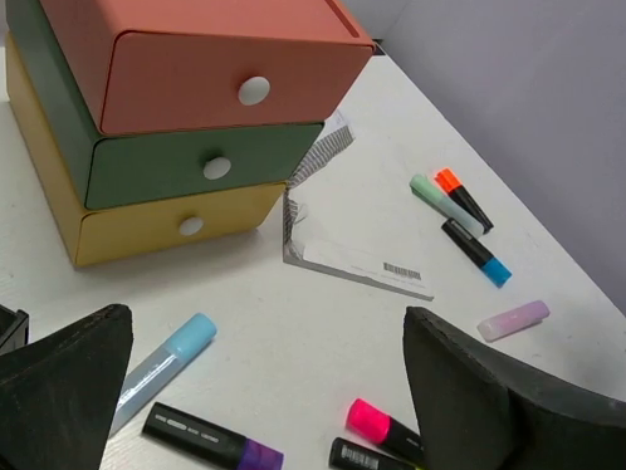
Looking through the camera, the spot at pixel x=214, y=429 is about 35 cm away.
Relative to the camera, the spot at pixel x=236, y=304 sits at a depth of 44 cm.
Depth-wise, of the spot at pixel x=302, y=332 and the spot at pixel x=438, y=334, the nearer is the spot at pixel x=438, y=334.
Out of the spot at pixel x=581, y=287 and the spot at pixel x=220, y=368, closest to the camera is the spot at pixel x=220, y=368.
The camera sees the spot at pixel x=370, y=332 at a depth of 49 cm.
